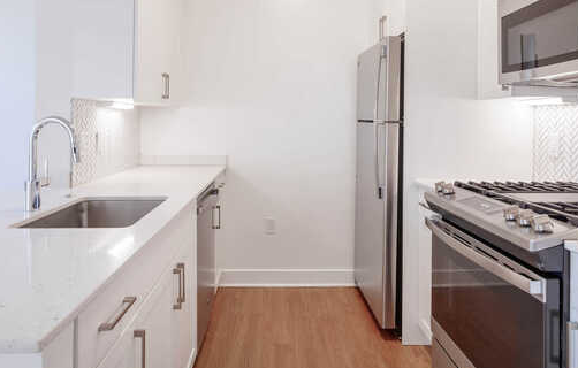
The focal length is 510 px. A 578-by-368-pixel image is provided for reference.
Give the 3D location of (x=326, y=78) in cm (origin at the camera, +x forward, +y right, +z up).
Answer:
(375, 28, 78)

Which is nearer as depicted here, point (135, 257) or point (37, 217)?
point (135, 257)

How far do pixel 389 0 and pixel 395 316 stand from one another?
6.14ft

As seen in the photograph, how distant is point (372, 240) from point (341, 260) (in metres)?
0.79

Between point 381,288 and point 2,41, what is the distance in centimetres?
282

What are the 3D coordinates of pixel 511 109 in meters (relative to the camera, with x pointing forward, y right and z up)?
(2.80, 1.21, 0.41)

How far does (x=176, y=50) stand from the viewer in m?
3.31

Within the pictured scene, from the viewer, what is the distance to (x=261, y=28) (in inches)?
146

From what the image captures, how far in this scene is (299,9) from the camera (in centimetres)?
371

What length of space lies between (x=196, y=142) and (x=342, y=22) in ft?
4.59

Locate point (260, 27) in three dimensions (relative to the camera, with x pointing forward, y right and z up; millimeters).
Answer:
(3707, -210, 1169)

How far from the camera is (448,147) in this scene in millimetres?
2803

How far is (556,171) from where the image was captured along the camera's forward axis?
2.53m

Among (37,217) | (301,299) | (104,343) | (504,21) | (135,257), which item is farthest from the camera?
(301,299)

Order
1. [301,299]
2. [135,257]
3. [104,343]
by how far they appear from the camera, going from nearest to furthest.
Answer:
1. [104,343]
2. [135,257]
3. [301,299]

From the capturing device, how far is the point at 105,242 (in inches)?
51.4

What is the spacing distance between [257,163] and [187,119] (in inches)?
24.5

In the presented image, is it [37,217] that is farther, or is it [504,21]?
[504,21]

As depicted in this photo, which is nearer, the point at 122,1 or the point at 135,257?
the point at 135,257

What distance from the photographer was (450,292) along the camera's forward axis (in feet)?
6.75

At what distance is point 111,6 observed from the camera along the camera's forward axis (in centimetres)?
227

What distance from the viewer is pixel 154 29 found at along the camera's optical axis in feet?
8.70

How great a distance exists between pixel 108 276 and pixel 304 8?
312 cm
